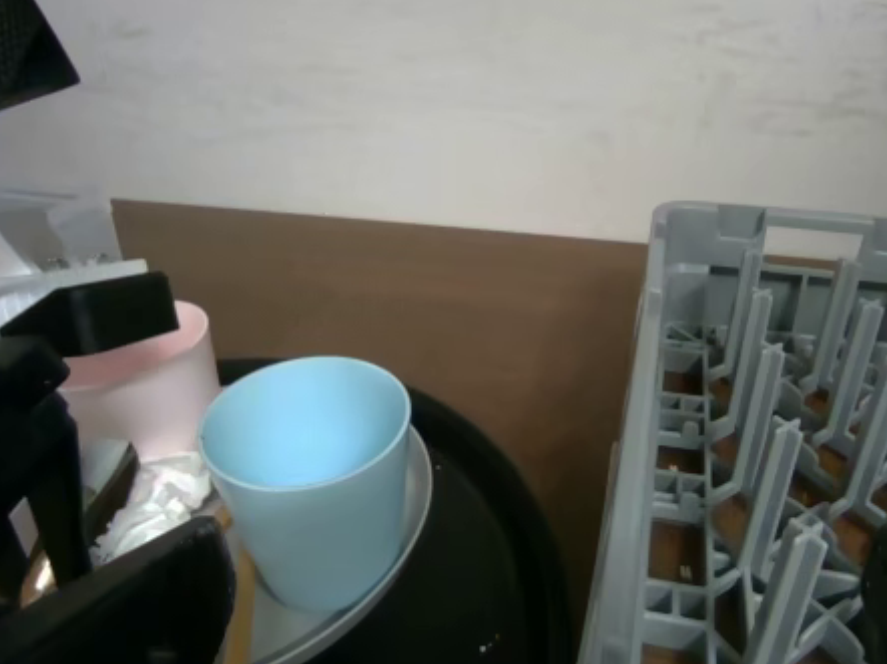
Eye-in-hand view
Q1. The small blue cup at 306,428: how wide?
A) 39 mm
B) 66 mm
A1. B

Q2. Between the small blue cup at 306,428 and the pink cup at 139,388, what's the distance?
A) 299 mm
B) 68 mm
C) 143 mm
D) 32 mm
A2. B

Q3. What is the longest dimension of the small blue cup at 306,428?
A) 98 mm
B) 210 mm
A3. A

